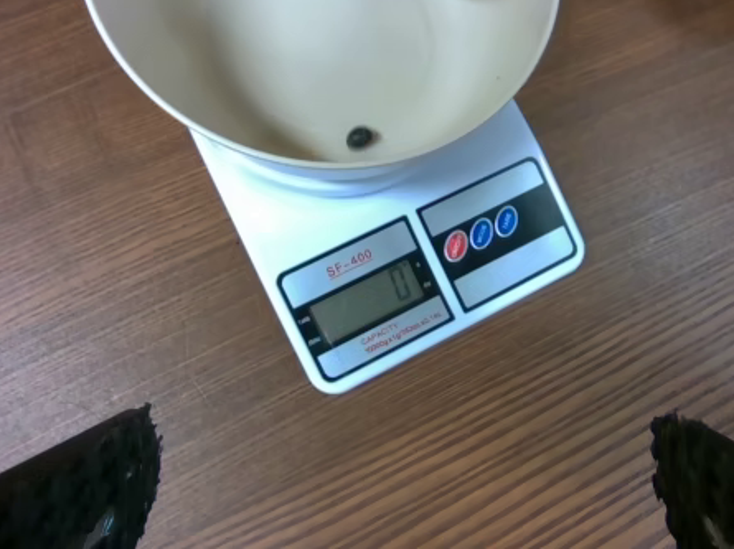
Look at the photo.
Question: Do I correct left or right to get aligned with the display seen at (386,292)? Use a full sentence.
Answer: With respect to the fingers, the display seen at (386,292) is located on the left.

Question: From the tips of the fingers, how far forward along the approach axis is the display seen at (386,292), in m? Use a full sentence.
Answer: Only counting the approach direction, the display seen at (386,292) is forward of the fingertip plane by 0.149 meters.

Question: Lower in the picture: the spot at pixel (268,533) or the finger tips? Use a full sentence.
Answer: The spot at pixel (268,533) is lower in the picture.

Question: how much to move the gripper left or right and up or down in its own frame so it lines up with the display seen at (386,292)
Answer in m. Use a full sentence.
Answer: To center the display seen at (386,292) on the tool axis, the gripper moves 0.015 meters to the left and 0.056 meters down.

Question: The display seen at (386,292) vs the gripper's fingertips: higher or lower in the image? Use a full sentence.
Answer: The display seen at (386,292) is higher in the image.

